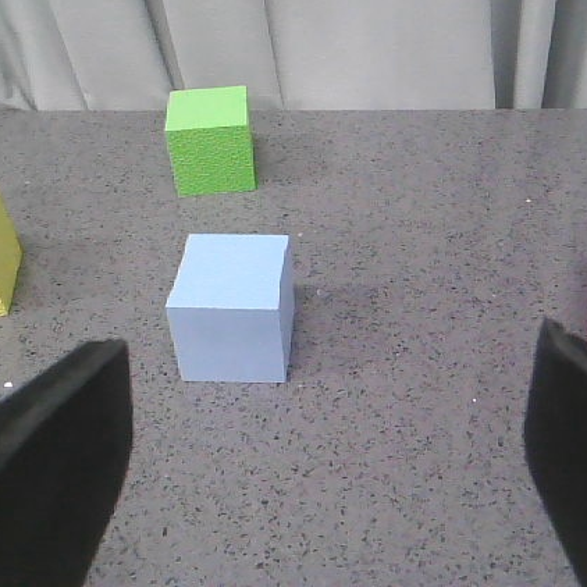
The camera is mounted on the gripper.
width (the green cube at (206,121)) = 6.0 centimetres.
